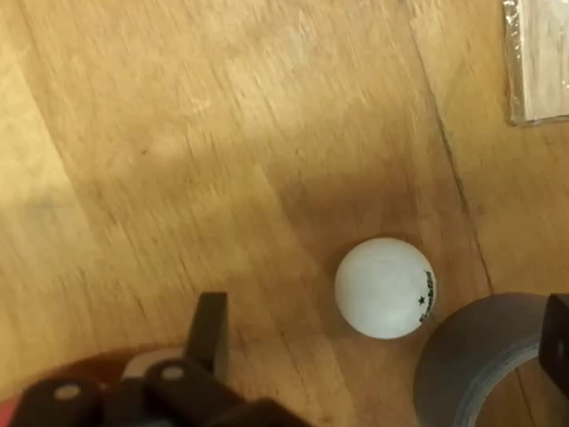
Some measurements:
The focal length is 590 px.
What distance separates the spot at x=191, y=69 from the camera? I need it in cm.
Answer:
23.8
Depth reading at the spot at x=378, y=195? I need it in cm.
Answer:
25.1
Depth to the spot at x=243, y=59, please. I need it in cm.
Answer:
23.9
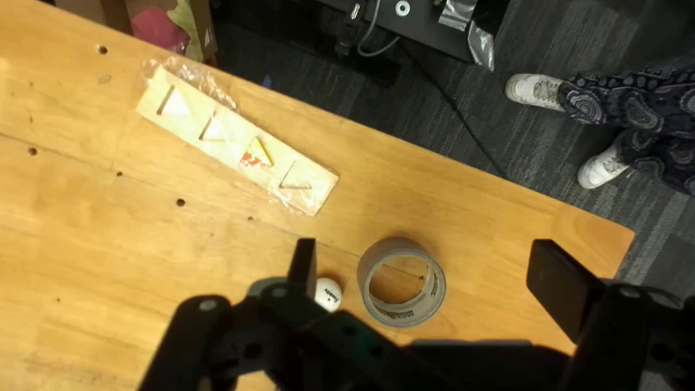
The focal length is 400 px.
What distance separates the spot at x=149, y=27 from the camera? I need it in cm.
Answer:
117.9
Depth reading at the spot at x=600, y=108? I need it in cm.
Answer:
101.2
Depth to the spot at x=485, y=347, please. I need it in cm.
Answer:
9.7
